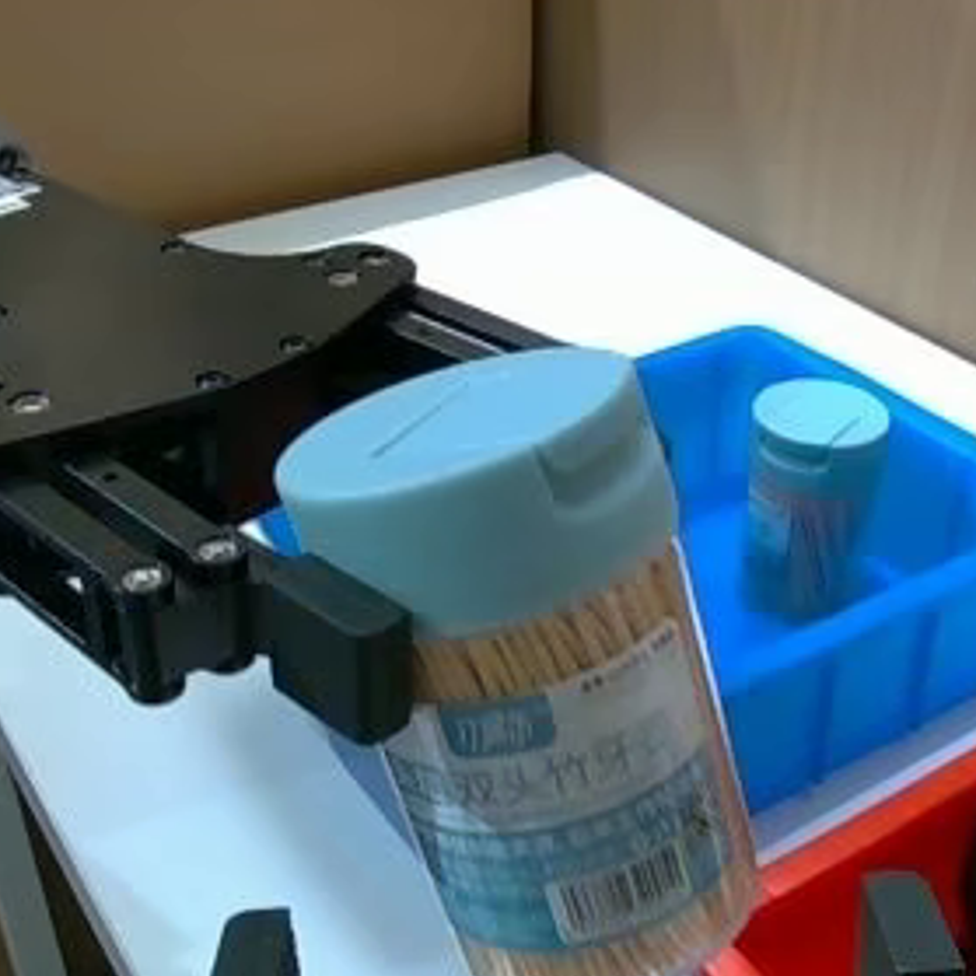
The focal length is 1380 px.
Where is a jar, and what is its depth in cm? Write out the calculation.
Location: (536, 676)
Endpoints: (390, 735), (697, 627)
Size in pixels = √((697 - 390)² + (735 - 627)²) = 325 px
Actual size ≈ 4.2 cm
Depth = focal length × actual size / size in pixels = 1380 × 4.2 / 325 = 17.8 cm
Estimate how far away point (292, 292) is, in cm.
22.3
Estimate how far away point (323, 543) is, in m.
0.17
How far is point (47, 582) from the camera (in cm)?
17.9
